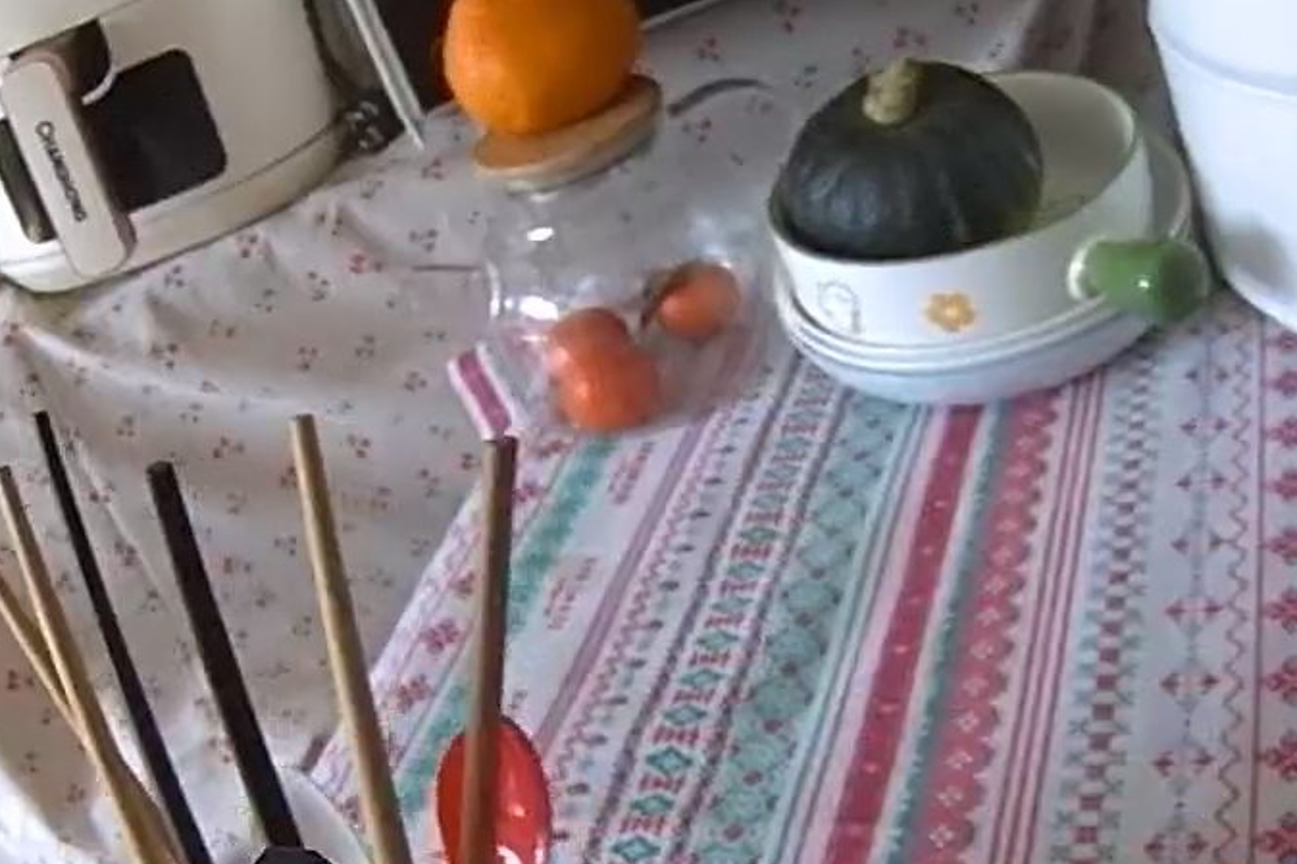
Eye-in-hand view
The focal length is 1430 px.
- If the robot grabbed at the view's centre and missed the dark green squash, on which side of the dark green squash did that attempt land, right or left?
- Left.
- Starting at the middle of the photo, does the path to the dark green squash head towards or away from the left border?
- Away from.
